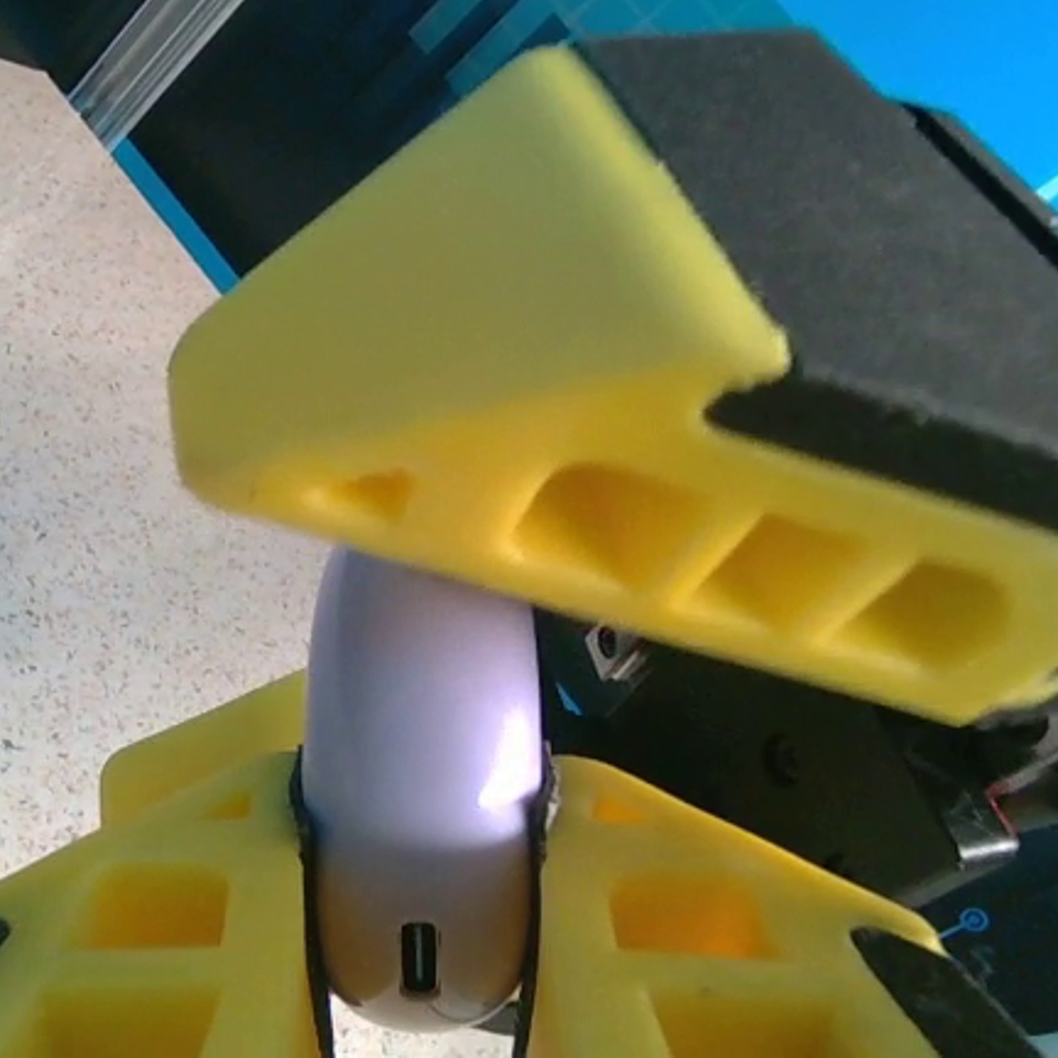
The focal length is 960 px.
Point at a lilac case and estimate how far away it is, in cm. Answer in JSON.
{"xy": [424, 765], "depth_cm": 7.4}
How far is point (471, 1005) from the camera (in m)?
0.076
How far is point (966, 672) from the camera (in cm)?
6.5
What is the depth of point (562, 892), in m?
0.067
